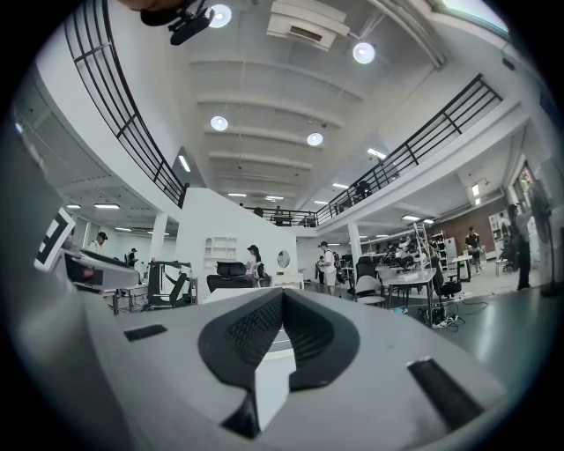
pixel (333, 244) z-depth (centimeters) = 873.1
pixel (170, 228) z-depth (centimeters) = 537.6
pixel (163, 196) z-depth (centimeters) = 292.3
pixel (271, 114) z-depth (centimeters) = 446.2
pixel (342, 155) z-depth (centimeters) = 511.7
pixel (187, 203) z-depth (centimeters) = 421.7
